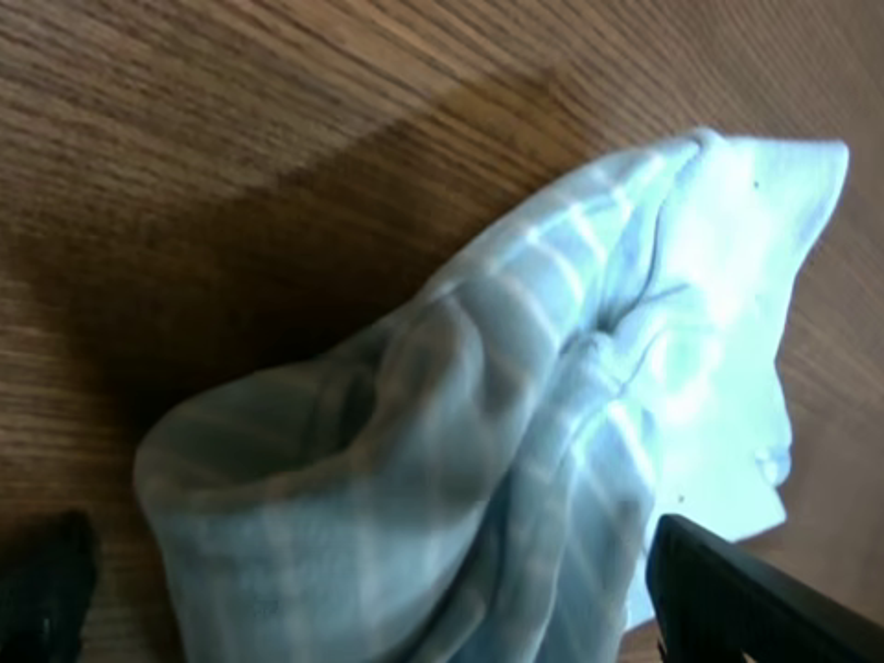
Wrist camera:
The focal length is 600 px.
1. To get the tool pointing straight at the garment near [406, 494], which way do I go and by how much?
Right by 0.6 cm and up by 1.3 cm.
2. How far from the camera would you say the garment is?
8.6 cm.
